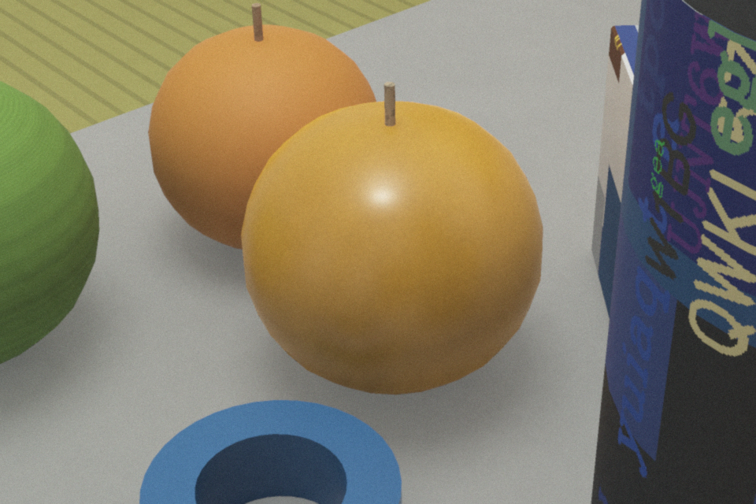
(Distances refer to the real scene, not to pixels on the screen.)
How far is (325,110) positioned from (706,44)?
0.203m

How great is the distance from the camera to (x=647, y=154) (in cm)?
16.8

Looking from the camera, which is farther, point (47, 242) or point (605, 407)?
point (47, 242)

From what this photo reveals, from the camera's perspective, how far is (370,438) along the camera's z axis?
283 mm

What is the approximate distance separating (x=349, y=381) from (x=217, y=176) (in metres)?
0.073

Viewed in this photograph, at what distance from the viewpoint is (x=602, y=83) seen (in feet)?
1.522

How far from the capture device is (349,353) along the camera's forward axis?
0.293 metres

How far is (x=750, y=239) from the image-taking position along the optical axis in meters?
0.153

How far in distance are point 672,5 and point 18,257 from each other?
7.51 inches

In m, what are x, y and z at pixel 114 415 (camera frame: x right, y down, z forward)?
(-0.065, 0.040, 0.320)

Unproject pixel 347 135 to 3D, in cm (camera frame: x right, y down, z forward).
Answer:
(-0.7, -2.7, 29.7)

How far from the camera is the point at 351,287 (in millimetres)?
284

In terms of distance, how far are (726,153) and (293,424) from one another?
0.156m

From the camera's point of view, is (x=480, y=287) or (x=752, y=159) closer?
(x=752, y=159)

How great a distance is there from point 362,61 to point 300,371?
0.596 feet

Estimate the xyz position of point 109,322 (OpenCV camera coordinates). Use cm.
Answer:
(-7.3, 1.9, 35.1)

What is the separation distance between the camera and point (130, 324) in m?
0.350

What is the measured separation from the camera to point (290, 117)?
1.114 feet

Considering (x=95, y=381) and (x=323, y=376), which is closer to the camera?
(x=323, y=376)

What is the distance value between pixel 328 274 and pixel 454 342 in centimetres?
3.3

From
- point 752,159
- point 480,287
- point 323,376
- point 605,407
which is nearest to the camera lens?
point 752,159

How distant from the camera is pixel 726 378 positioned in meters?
0.165

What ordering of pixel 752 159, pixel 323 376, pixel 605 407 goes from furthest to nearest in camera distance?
pixel 323 376 > pixel 605 407 > pixel 752 159
